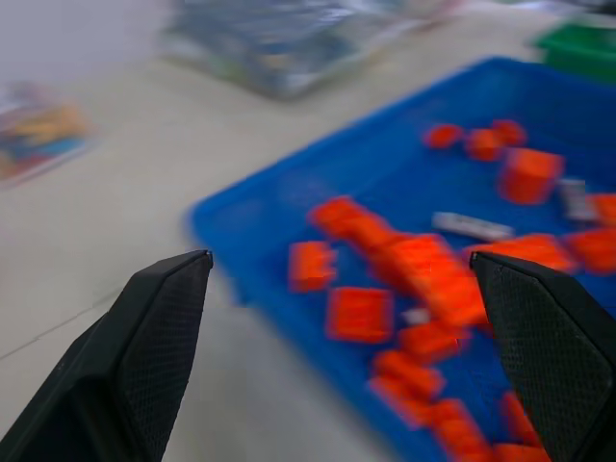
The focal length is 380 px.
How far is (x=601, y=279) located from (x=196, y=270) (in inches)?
10.32

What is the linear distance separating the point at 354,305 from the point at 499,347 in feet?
0.420

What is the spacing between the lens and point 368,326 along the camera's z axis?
208 millimetres

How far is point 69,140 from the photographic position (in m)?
0.383

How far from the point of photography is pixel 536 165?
28.4 cm

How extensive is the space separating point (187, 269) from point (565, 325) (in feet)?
0.245

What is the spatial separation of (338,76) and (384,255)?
0.336 metres

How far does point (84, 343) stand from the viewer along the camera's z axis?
62 mm

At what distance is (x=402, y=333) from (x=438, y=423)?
5.4 cm

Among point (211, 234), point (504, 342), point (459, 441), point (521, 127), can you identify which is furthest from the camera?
point (521, 127)

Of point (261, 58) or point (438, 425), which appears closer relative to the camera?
point (438, 425)

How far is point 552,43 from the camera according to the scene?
0.362 metres

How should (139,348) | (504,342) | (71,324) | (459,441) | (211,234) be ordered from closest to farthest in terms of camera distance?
(139,348) → (504,342) → (459,441) → (211,234) → (71,324)

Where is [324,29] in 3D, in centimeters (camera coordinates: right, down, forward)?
(1.8, -22.7, 41.6)

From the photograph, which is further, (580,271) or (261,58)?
(261,58)

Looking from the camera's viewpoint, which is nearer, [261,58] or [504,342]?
[504,342]

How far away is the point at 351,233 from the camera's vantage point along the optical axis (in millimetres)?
263

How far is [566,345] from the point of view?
64 mm

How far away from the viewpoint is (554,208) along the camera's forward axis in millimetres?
291

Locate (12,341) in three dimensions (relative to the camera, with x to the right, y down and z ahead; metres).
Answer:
(-0.187, 0.068, 0.235)

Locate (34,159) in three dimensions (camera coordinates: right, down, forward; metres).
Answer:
(-0.268, -0.073, 0.363)

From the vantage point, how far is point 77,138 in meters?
0.389
